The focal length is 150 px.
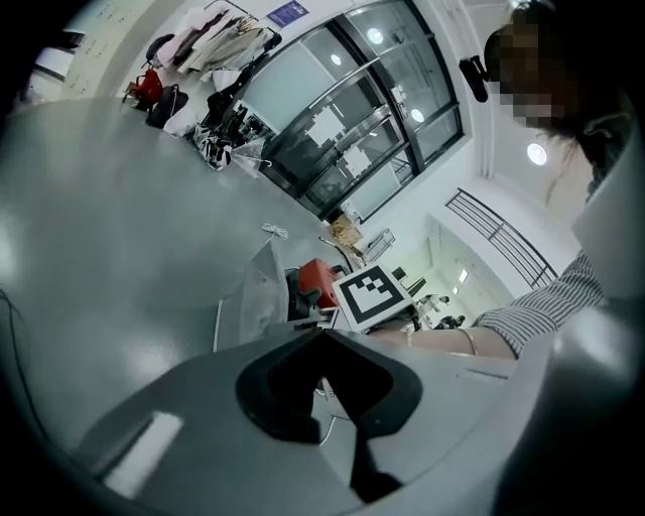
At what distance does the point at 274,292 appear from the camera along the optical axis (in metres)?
0.278

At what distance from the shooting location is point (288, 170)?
238.1 centimetres

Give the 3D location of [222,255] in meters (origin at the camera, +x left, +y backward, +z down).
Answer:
(0.501, -0.690, 0.001)

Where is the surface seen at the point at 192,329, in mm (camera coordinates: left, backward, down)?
(426, -386, 246)

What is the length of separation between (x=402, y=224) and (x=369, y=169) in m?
1.800

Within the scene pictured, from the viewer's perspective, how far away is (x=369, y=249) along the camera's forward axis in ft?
12.943

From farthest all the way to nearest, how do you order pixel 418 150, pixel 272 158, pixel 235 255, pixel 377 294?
pixel 418 150 → pixel 272 158 → pixel 235 255 → pixel 377 294

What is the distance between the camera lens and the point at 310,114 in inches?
71.63

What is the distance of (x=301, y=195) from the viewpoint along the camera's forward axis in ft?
8.972

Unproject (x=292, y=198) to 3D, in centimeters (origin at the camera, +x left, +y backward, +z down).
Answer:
(53.4, -272.1, -107.3)

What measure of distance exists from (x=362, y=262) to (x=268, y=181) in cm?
255.4

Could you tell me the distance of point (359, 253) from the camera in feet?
12.691

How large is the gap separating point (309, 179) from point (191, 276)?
8.446 feet

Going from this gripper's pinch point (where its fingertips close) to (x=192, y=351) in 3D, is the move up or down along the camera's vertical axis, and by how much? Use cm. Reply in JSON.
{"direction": "down", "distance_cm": 24.6}

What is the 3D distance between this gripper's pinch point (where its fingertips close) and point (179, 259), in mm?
705

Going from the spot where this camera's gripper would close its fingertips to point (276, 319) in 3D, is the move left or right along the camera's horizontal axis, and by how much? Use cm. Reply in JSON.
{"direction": "left", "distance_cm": 8.4}

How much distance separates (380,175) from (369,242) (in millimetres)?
1674

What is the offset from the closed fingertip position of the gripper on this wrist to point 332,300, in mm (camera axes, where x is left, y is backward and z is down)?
(-16, -226, 50)

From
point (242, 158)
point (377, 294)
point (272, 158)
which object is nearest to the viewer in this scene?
point (377, 294)

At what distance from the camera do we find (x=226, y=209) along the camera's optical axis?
0.952 meters

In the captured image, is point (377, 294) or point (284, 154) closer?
point (377, 294)

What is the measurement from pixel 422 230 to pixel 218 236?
16.789 ft

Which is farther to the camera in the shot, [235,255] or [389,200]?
[389,200]

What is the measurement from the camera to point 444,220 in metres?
3.405

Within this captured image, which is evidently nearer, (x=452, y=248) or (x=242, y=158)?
(x=242, y=158)

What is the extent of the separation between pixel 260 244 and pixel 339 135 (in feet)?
7.758

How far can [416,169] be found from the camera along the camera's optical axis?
118.39 inches
